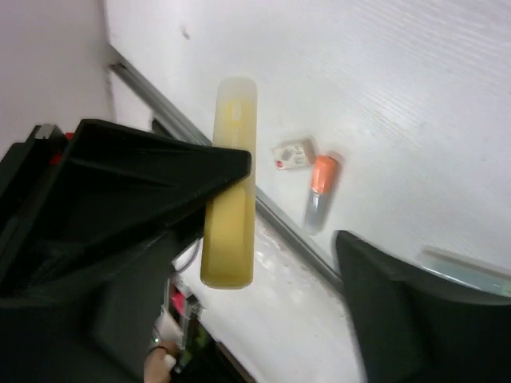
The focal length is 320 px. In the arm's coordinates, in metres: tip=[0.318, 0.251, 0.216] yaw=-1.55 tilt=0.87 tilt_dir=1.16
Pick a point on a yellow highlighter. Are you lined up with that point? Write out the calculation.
Yellow highlighter: pixel (227, 250)
Where the gripper would land if lowered vertically: (252, 234)
Offset right in the image ~ 0.002 m
Offset up in the image ~ 0.001 m
Image right, in the arm's axes = (cos(yaw), sin(yaw)) = (cos(-1.55), sin(-1.55)) = (0.021, -1.000)
Image up, in the arm's axes = (-sin(yaw), cos(yaw)) = (1.000, 0.021)
Move = offset right * image right + offset up * image up = 0.002 * (0.021, -1.000) + 0.001 * (1.000, 0.021) = (0.001, -0.002) m
Target = tip + move = (0.318, 0.251) + (0.001, -0.002) = (0.319, 0.249) m
Distance to move = sqrt(0.001**2 + (-0.002)**2) = 0.002 m
Lined up (within 0.02 m)? 0.002 < 0.02, so yes
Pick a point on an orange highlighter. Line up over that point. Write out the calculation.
Orange highlighter: pixel (325, 167)
Where the gripper would land if lowered vertically: (252, 234)
Offset right in the image ~ -0.092 m, ignoring height (the point only appears right of the landing spot because of the viewpoint)
Offset up in the image ~ -0.062 m, ignoring height (the point only appears above the landing spot because of the viewpoint)
Image right, in the arm's axes = (cos(yaw), sin(yaw)) = (cos(-1.55), sin(-1.55)) = (0.021, -1.000)
Image up, in the arm's axes = (-sin(yaw), cos(yaw)) = (1.000, 0.021)
Move = offset right * image right + offset up * image up = -0.092 * (0.021, -1.000) + (-0.062) * (1.000, 0.021) = (-0.064, 0.091) m
Target = tip + move = (0.318, 0.251) + (-0.064, 0.091) = (0.254, 0.342) m
Distance to move = sqrt((-0.064)**2 + 0.091**2) = 0.111 m
Lined up already (within 0.02 m)? 0.111 >= 0.02, so no
